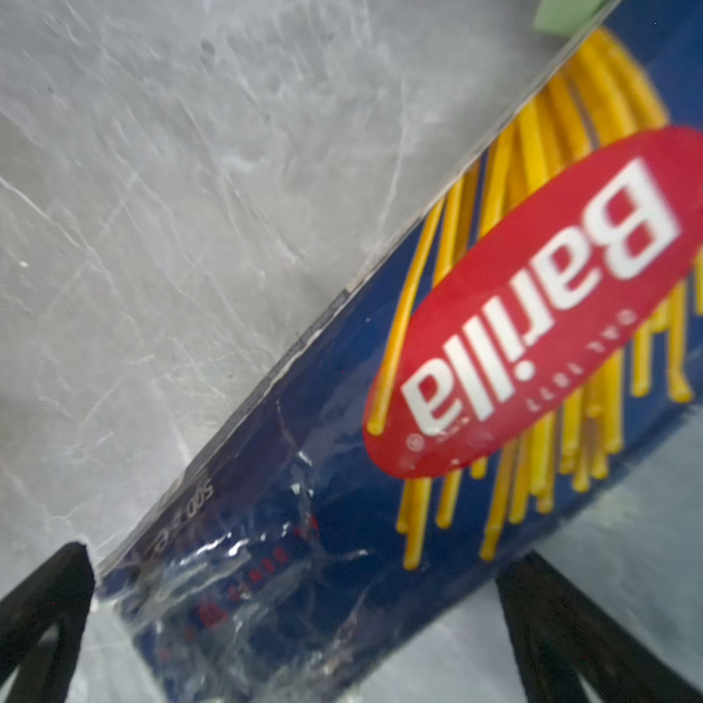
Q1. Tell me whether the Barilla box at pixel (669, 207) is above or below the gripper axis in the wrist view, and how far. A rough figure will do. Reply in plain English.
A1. Looks like 73 millimetres up.

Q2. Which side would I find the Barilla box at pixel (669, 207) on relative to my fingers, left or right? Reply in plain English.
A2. Looks like right.

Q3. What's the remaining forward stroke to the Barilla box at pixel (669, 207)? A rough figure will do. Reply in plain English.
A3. 14 millimetres in the pointing direction.

